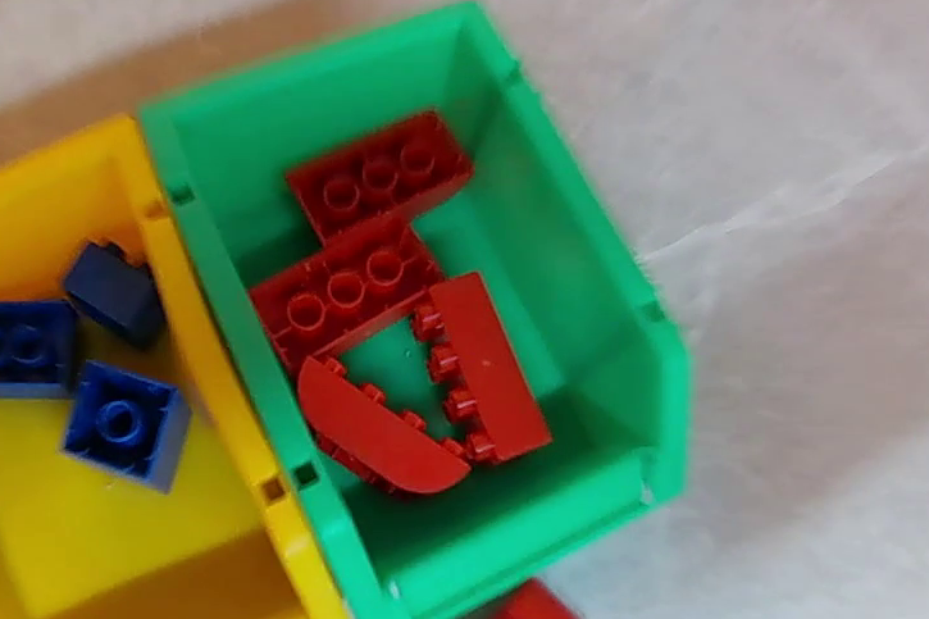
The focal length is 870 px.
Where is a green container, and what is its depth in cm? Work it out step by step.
Position in the image: (604, 360)
Edges: (313, 48), (556, 559)
Size in the image = √((556 − 313)² + (559 − 48)²) = 566 px
True size ≈ 18.2 cm
Depth = focal length × true size ÷ size in the image = 870 × 18.2 ÷ 566 = 28.0 cm
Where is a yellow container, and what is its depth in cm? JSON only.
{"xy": [33, 569], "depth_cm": 26.2}
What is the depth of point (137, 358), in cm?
29.6
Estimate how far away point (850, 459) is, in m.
0.33
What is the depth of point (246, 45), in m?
0.35
